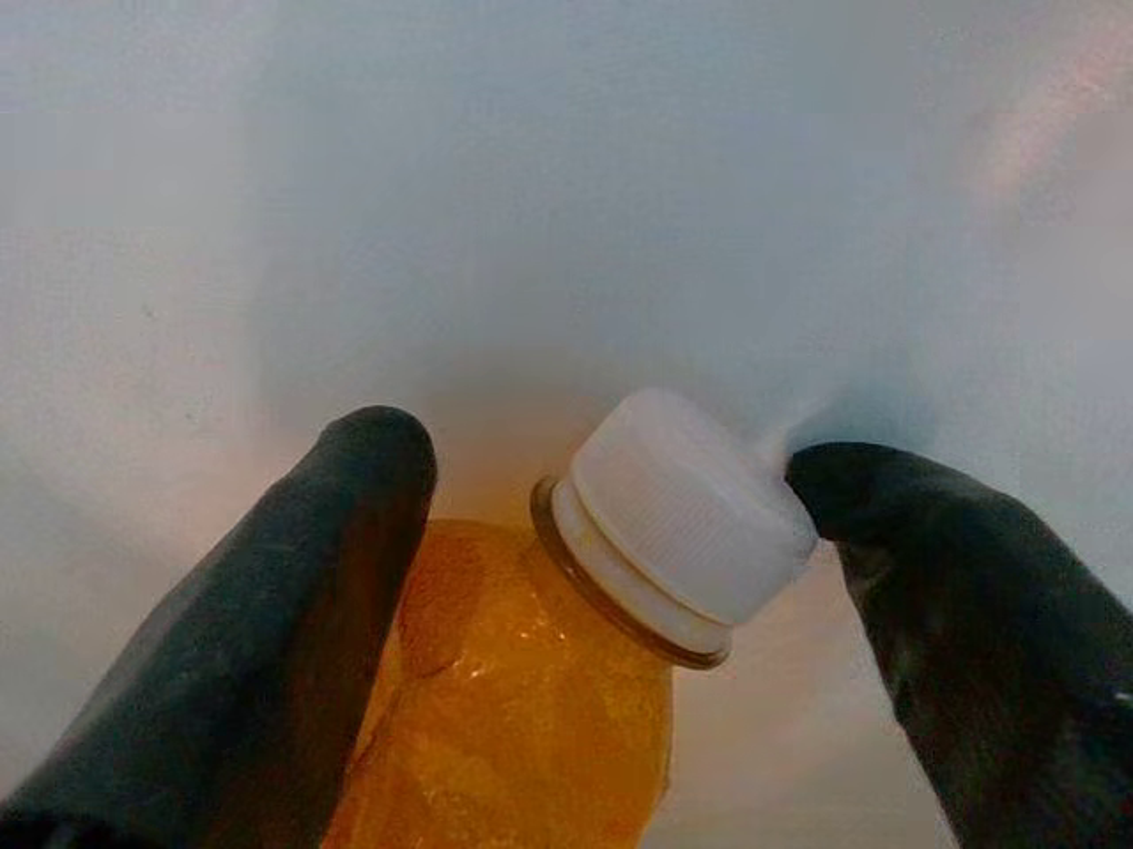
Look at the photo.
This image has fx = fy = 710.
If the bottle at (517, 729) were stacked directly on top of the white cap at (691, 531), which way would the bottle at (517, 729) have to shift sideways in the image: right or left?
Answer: Right
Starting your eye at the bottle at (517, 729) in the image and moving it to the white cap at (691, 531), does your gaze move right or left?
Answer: Right
